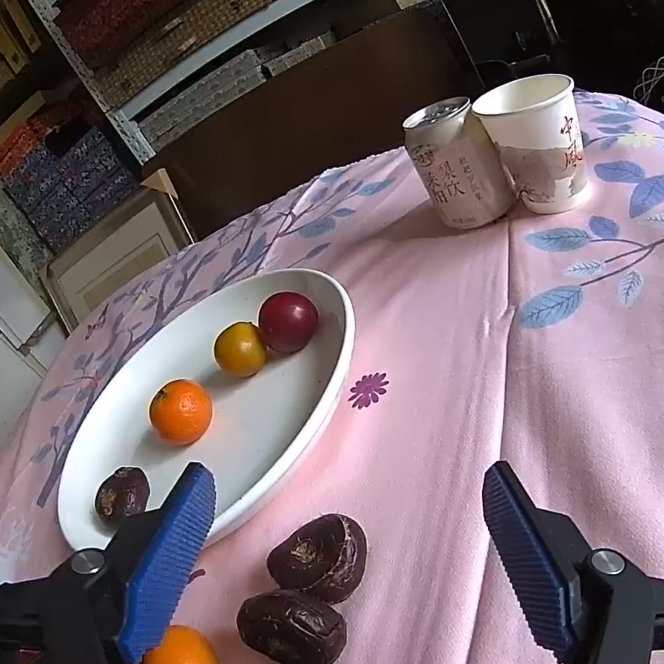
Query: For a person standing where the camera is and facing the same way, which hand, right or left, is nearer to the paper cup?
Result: right
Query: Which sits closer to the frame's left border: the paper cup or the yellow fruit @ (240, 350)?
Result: the yellow fruit
